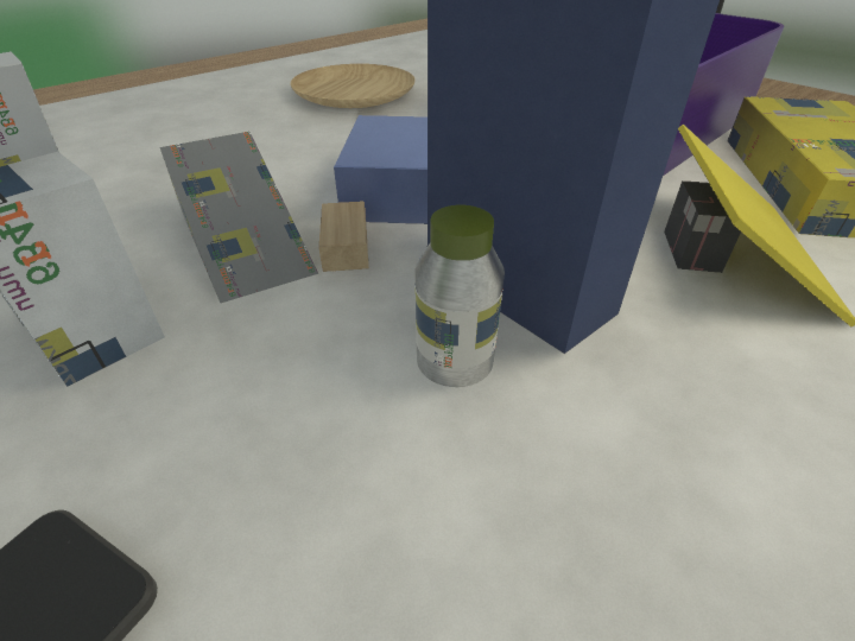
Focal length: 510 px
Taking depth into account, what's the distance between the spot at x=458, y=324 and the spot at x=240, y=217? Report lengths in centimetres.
21.1 cm
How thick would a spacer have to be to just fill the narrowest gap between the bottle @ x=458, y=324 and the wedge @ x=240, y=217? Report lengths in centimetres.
10.5 cm
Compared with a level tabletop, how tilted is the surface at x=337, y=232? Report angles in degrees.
0 deg
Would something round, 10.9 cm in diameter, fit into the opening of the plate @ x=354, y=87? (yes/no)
yes
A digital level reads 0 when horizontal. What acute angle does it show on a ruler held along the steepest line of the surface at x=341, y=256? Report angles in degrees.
90 deg
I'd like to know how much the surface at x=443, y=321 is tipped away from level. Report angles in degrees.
90 deg
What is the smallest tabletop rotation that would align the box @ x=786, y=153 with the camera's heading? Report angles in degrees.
9 deg
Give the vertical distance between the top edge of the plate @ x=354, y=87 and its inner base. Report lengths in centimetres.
1.5 cm
